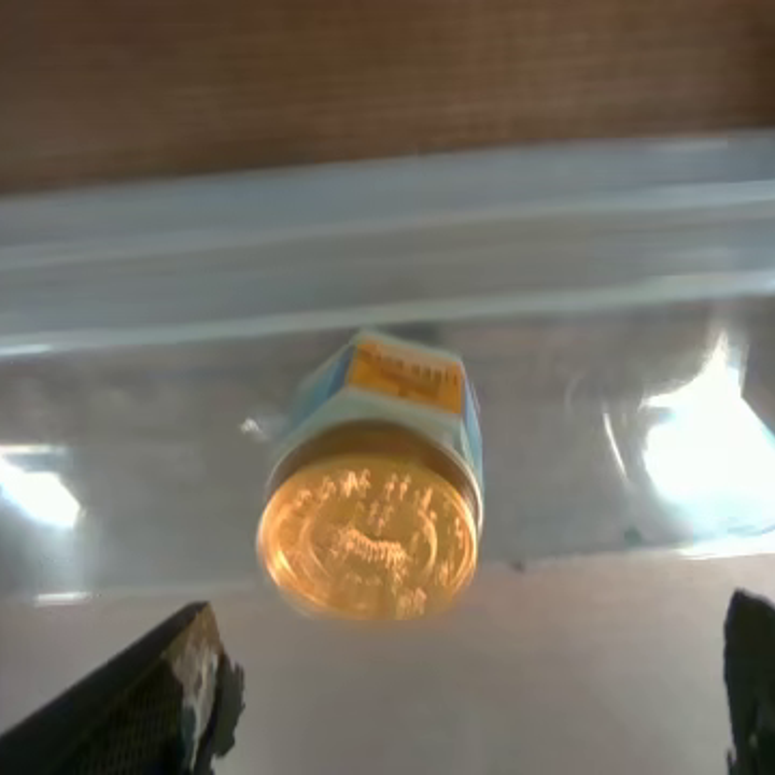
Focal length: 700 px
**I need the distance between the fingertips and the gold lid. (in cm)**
Measured from the fingertips, the gold lid is 3.2 cm away.

